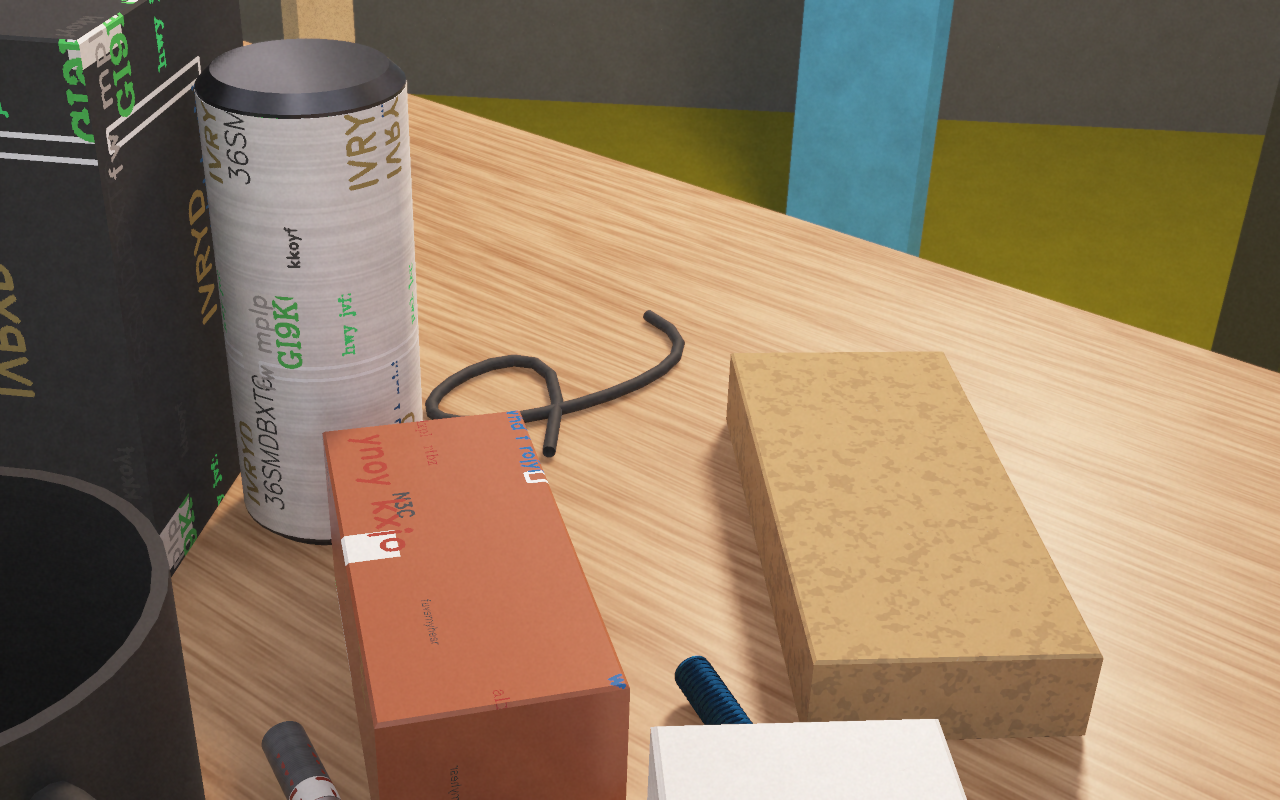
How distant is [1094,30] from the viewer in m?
3.44

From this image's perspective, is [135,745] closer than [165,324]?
Yes

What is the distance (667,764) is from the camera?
27.9 centimetres

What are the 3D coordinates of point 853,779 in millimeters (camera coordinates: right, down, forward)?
(39, 70, 277)

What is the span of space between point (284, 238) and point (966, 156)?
313.3 centimetres

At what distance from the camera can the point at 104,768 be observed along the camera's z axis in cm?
25.3

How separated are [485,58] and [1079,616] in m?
3.33

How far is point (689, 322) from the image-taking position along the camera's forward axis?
22.00 inches

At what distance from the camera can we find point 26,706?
1.081 feet

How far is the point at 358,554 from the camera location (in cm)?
34.5

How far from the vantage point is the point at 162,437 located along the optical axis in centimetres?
40.0

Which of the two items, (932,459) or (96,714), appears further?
(932,459)

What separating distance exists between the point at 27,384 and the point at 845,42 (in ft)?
7.80

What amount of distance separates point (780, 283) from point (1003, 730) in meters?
0.26

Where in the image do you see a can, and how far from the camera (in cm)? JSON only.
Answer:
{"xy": [310, 259], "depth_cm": 38.1}

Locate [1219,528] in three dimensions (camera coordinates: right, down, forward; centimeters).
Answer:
(17.5, 3.9, 45.3)

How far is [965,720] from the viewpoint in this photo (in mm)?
365
